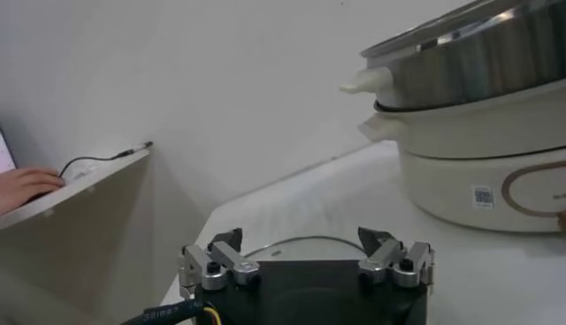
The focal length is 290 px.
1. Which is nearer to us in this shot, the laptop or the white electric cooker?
The white electric cooker.
